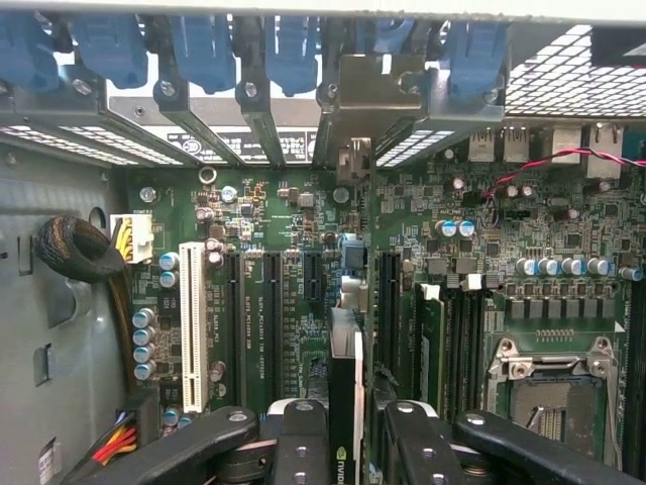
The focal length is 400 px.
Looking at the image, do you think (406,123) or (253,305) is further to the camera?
(253,305)

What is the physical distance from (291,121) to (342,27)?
0.394ft

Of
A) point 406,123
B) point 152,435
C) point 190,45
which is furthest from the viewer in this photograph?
point 152,435

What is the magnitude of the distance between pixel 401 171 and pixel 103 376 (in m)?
0.18

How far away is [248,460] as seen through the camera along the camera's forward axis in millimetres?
93

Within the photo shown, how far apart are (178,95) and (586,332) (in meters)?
0.24

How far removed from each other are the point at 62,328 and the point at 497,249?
21.2cm

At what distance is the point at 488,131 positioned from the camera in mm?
192

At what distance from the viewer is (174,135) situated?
8.12 inches

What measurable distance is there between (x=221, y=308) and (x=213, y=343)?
0.02 meters

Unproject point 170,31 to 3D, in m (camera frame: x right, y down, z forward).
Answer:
(-0.036, -0.050, 0.092)

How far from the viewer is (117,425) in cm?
18.4

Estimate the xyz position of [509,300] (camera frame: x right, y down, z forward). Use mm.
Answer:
(102, 29, 216)

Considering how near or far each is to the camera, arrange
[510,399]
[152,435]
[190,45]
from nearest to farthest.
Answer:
[190,45], [152,435], [510,399]

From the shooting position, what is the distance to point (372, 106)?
0.322 ft

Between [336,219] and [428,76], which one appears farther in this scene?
[336,219]

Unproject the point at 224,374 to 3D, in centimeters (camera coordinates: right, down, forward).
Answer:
(-5.2, 6.8, 21.3)

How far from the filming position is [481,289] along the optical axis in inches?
7.98

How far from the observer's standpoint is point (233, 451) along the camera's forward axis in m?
0.09

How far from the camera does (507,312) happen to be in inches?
8.54

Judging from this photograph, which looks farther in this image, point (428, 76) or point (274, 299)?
point (274, 299)

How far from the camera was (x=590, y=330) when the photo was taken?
222mm

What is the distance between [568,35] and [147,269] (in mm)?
199
